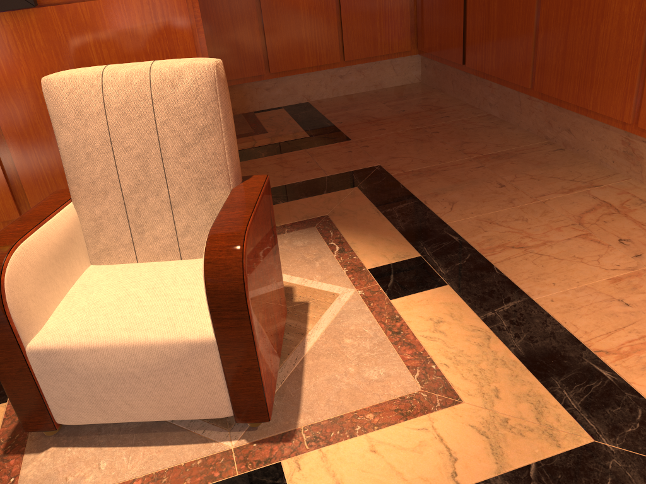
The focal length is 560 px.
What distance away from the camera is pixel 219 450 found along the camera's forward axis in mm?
1569

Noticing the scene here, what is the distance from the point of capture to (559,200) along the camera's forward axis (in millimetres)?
2695

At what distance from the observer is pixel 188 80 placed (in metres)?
1.62

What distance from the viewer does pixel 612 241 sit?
233 centimetres

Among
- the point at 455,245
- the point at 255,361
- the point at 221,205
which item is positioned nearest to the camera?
the point at 255,361

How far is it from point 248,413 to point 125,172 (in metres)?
0.80

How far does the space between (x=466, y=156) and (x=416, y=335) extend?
166cm

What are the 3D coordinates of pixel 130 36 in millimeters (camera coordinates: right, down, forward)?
(-707, -673, 2057)

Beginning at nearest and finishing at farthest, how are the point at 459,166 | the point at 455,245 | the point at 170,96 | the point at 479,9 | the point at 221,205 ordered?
the point at 170,96 → the point at 221,205 → the point at 455,245 → the point at 459,166 → the point at 479,9

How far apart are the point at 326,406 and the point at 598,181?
1.96 metres

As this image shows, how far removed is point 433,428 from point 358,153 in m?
2.19

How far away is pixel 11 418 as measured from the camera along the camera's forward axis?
1761mm

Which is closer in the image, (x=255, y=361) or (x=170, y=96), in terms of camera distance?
(x=255, y=361)

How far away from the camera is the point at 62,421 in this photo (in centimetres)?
162

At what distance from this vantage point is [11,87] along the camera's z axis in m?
2.01

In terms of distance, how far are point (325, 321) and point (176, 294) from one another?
0.63 meters

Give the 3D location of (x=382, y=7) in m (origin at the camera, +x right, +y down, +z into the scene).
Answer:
(0.48, -1.71, 4.49)

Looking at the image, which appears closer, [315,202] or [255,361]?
[255,361]

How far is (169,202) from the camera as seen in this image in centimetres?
173

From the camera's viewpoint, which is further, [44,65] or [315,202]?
[315,202]

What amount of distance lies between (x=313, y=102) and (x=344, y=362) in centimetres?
317

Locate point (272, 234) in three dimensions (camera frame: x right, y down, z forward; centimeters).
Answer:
(-17, 5, 182)

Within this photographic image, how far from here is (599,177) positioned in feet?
9.45
